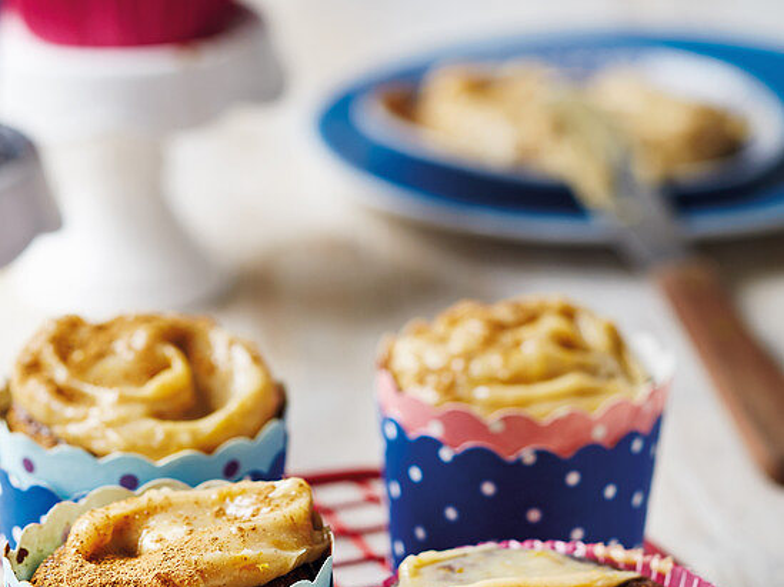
Q: From this vantage point, how far off is the white cake stand near (123,157) (cm)? Digits only.
A: 87.6
Q: How far back from the lens is the spot at pixel (453,526) (cm)? Digits only.
A: 65.6
Q: If I'm looking through this camera, how far away is the spot at pixel (322,377) (cm)? Digits only.
A: 83.2
Q: Where along the depth axis is the spot at pixel (97,216), counting from the camera (cm)? Digits only.
A: 88.8
Q: Let me know the depth of the spot at pixel (604,403). In cm, please. Digits only.
A: 64.4
Q: In three-dimensional space, how far apart are the spot at pixel (453,526) and the white cake stand near (123,157) (cm)? Digits only.
A: 25.7
